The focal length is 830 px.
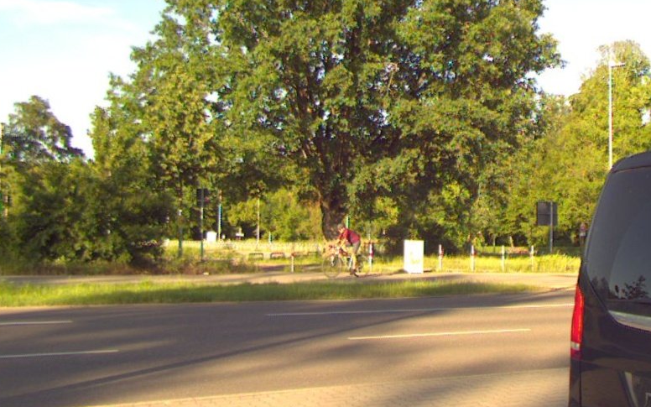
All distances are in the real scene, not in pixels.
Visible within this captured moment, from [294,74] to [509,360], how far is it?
32.3 m

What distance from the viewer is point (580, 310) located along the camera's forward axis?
3824 millimetres

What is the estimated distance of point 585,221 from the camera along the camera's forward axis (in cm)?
379

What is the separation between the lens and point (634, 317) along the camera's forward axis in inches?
137

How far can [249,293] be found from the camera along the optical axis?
58.3 ft

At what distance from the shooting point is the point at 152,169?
90.3 ft

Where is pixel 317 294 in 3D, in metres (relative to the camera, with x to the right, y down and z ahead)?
(-0.15, 1.91, 18.07)

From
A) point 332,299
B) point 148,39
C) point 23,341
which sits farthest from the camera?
point 148,39

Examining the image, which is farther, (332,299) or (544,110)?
(544,110)

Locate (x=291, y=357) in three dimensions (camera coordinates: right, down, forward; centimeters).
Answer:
(-35, 157, 886)

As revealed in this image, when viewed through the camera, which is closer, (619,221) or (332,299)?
(619,221)

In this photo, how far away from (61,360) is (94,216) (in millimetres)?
16667

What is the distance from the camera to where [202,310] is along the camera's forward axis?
43.7 ft

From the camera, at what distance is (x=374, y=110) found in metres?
40.9

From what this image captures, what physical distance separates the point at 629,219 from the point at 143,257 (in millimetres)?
22946

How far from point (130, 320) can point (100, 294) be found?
481 centimetres

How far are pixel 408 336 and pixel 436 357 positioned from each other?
1.76m

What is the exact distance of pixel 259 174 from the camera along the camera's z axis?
41372 millimetres

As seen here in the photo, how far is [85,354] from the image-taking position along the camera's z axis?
8.98 m

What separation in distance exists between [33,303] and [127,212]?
34.4 ft

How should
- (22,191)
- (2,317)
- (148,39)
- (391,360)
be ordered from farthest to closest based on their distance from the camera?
(148,39) → (22,191) → (2,317) → (391,360)

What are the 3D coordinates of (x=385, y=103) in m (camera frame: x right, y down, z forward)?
(2.98, -4.70, 40.30)

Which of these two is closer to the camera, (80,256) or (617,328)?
(617,328)
